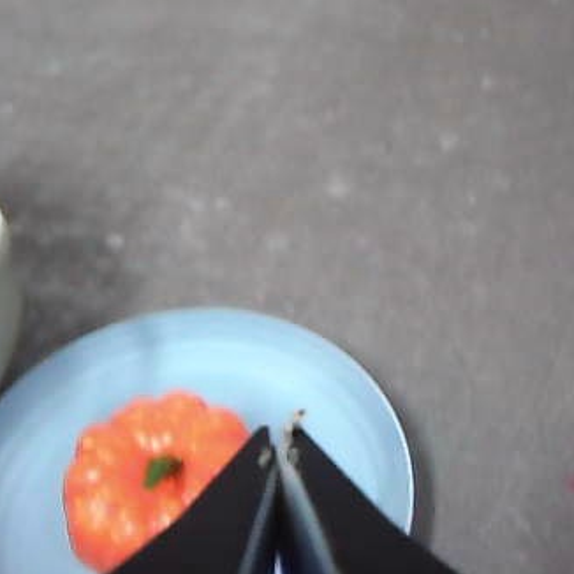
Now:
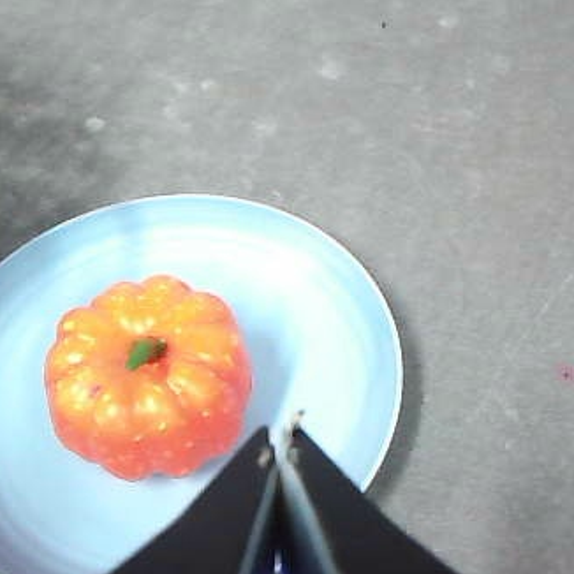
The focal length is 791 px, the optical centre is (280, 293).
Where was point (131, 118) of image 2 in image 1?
[149, 236]
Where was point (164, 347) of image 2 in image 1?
[180, 465]
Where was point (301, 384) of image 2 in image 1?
hidden
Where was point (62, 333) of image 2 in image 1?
[81, 451]
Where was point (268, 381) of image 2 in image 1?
hidden
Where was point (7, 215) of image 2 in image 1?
[30, 329]
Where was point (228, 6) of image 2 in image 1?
[240, 129]
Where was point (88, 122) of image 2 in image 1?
[109, 240]
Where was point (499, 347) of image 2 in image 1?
[508, 459]
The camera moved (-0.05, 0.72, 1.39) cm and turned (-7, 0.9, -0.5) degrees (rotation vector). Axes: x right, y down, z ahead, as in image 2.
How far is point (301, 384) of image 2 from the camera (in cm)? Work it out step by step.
In image 1: hidden, so can't triangulate
Depth: about 34.7 cm
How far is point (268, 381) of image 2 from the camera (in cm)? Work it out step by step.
In image 1: hidden, so can't triangulate
Depth: about 34.9 cm
